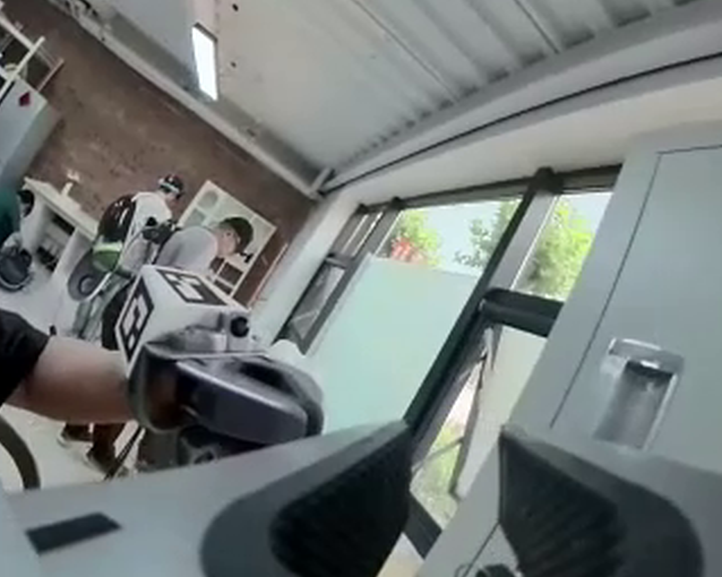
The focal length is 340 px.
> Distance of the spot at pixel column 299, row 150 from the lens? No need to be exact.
About 4.4 metres
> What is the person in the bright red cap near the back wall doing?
The cap on the person bending forward is dark, not bright red, and they seem to be looking down.
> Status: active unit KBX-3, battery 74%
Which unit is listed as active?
KBX-3
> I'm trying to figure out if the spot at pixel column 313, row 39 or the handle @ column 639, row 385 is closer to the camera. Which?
The handle @ column 639, row 385
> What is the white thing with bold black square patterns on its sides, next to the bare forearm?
It is a block covered in black-and-white visual markers, mounted on a handheld device.
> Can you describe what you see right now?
A tilted view of a bright room shows my two dark gripper fingers in front, a forearm beside a device with black-and-white markers, people in the background, a brick wall, and large windows with greenery outside.
